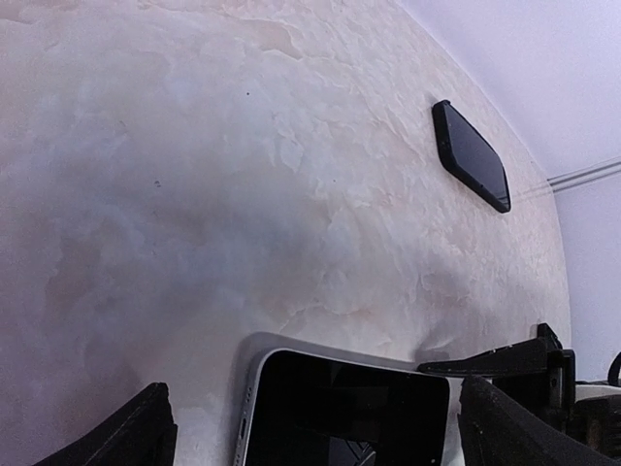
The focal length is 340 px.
[request] Compared with the jaws, is the black phone case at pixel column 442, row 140 on the left or the right?
[reply] right
[request] how much distance between gripper fingers and the dark phone at pixel column 467, row 154
[reply] approximately 274 mm
[request] If the end effector travels 380 mm straight along where it's pointed, does it stop short of the black phone case?
[reply] no
[request] What's the end-effector-frame vertical offset between the gripper's line and the black phone case?
[reply] 38 mm up
